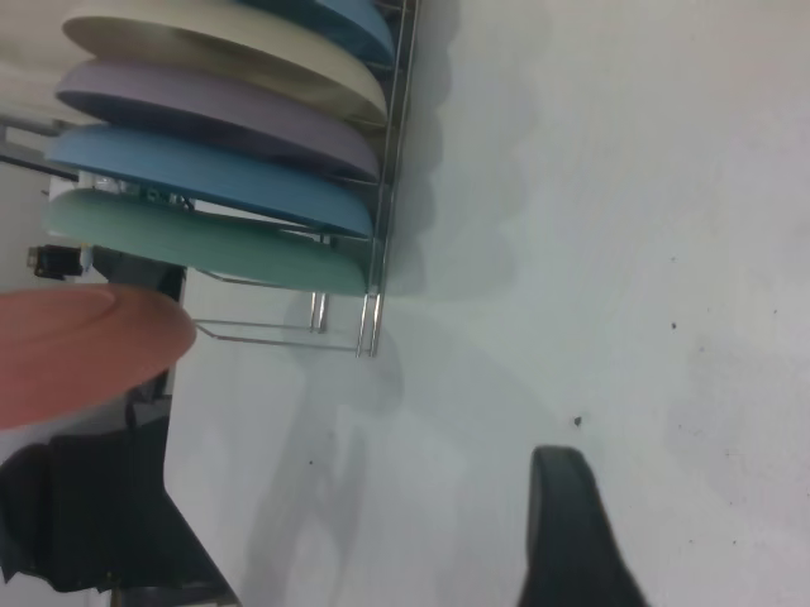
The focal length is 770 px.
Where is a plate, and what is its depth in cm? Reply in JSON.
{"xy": [172, 165], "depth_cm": 36.7}
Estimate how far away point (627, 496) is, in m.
0.310
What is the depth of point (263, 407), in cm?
67.1
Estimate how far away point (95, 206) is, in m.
0.384
